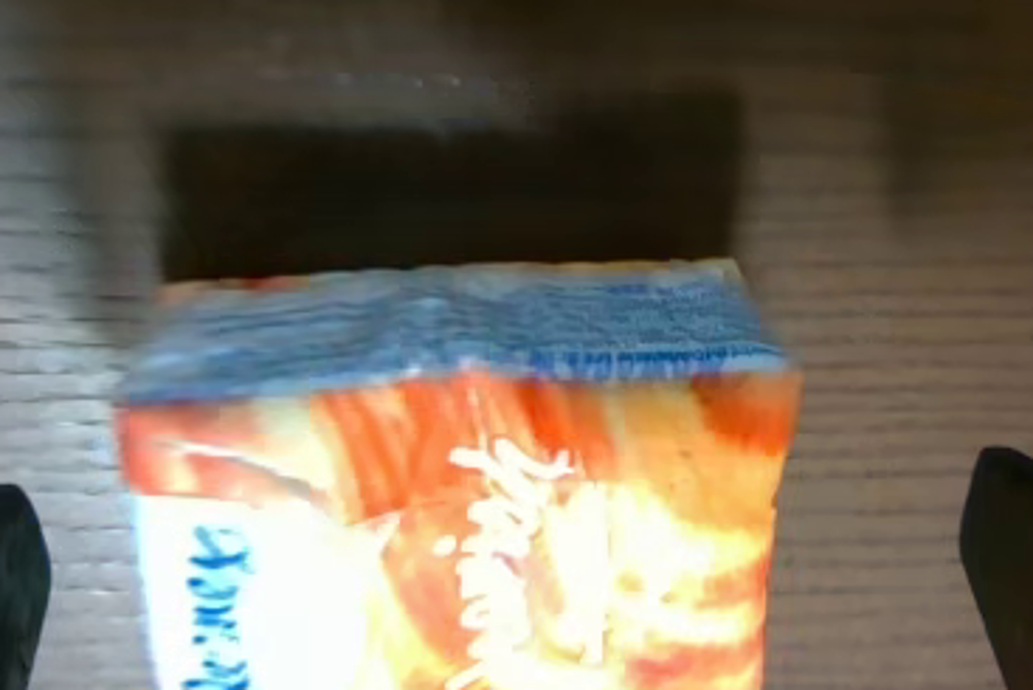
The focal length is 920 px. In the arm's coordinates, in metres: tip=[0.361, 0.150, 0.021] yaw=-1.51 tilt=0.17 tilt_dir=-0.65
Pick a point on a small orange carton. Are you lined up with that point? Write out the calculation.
Small orange carton: at (465, 488)
Where the gripper would land: (478, 540)
Gap right in the picture ~ -0.002 m
Gap up in the picture ~ 0.006 m
Picture right, in the arm's axes = (cos(yaw), sin(yaw)) = (cos(-1.51), sin(-1.51)) = (0.061, -0.998)
Picture up, in the arm's axes = (-sin(yaw), cos(yaw)) = (0.998, 0.061)
Move = gap right * picture right + gap up * picture up = -0.002 * (0.061, -0.998) + 0.006 * (0.998, 0.061) = (0.006, 0.002) m
Target = tip + move = (0.361, 0.150) + (0.006, 0.002) = (0.367, 0.152) m
Length of the move = sqrt(0.006**2 + 0.002**2) = 0.006 m
Lined up (within 0.02 m)? 0.006 < 0.02, so yes
